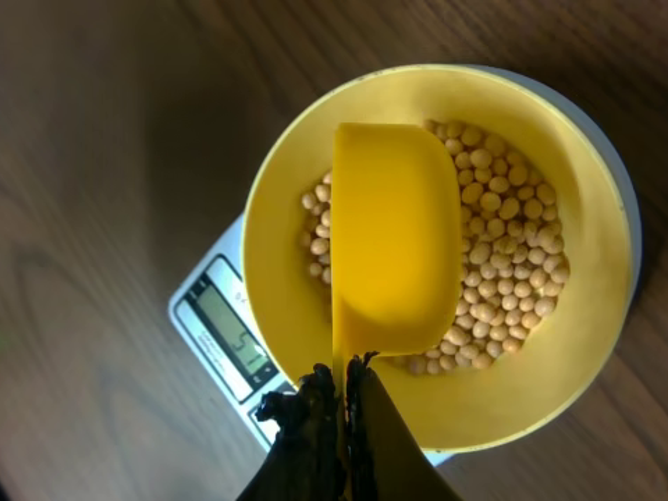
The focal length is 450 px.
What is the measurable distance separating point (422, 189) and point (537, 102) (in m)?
0.04

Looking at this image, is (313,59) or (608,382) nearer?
(608,382)

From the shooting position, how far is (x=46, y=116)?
30.2cm

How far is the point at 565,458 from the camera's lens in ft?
0.68

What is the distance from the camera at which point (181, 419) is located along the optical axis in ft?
0.94

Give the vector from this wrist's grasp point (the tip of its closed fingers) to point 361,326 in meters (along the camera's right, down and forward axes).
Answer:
(0.007, -0.017, 0.006)

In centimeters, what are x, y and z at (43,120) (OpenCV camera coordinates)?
(-19.8, -8.9, 30.4)

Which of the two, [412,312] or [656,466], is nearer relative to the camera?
[412,312]

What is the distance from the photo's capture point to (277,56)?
238mm

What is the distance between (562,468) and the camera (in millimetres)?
207

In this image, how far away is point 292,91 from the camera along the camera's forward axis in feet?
0.78

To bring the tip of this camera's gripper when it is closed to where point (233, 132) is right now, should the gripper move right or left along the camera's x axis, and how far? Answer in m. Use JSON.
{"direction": "left", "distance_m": 0.055}

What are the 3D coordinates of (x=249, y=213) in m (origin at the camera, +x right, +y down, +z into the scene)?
(-0.029, -0.013, 0.157)

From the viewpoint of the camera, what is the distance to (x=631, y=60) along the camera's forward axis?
183 mm

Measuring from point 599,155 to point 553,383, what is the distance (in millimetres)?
67

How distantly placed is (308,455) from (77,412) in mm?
321

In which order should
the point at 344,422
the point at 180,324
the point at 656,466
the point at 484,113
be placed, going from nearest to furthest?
the point at 344,422, the point at 484,113, the point at 656,466, the point at 180,324

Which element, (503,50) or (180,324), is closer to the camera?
(503,50)

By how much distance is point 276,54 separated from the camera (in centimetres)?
23.8

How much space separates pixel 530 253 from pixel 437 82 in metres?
0.07

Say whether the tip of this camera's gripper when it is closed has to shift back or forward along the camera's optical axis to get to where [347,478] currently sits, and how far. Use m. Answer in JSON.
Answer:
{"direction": "back", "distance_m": 0.029}

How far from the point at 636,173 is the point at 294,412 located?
7.07 inches

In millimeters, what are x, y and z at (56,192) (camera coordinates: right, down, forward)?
(-191, -40, 306)

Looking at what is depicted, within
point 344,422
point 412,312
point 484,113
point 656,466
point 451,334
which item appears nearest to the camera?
point 344,422

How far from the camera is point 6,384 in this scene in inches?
13.59

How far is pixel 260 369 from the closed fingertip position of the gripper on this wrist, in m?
0.15

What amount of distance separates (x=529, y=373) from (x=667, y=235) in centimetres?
9.3
